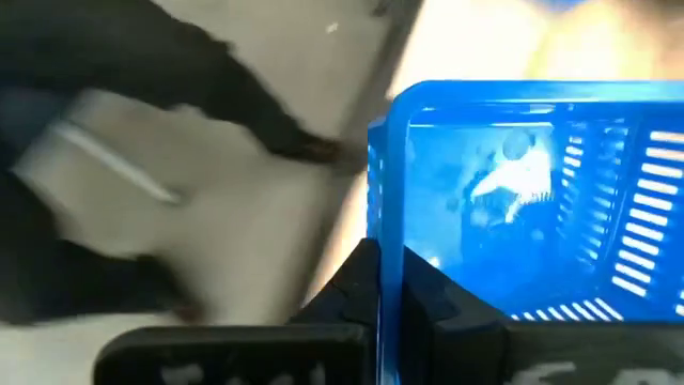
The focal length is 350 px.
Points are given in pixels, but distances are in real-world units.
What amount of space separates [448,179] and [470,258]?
4.3 cm

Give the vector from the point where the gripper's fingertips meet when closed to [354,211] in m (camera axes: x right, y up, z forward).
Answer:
(-0.007, 0.006, 0.158)

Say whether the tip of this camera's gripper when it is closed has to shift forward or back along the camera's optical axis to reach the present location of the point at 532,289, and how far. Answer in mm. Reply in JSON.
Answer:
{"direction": "forward", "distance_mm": 75}

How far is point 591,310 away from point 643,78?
12.49 inches

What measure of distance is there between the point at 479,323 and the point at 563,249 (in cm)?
15.4

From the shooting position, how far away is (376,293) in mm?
70

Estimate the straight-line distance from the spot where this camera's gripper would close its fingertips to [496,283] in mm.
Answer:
101

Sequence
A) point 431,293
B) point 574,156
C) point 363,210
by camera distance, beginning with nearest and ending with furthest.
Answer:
1. point 431,293
2. point 574,156
3. point 363,210

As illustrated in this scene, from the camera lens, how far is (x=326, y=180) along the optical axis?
27.6cm

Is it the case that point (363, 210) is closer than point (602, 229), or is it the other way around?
point (602, 229)

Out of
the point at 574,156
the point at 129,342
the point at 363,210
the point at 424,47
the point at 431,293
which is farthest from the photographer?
the point at 424,47

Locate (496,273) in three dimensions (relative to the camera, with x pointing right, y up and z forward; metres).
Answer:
(0.076, -0.041, 0.179)

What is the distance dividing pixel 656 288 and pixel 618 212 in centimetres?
4.0

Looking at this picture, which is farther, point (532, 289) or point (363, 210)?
point (363, 210)

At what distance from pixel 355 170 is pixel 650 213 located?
0.594 feet

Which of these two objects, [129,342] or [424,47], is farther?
[424,47]

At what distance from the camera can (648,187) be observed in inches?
6.77

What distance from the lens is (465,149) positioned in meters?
0.164

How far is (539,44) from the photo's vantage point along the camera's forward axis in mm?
338

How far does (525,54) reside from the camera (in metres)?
0.332

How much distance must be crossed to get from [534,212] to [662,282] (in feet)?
0.225

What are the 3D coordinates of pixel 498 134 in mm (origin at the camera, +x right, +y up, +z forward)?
(71, 29, 166)

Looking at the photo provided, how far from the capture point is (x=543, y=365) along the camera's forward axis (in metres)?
0.036

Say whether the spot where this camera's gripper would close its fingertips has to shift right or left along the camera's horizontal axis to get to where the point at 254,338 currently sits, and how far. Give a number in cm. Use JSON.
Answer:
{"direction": "left", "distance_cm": 2.0}

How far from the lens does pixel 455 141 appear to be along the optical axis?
0.162 metres

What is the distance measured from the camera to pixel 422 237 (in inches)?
6.59

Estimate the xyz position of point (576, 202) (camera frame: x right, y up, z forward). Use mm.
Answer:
(118, -4, 179)
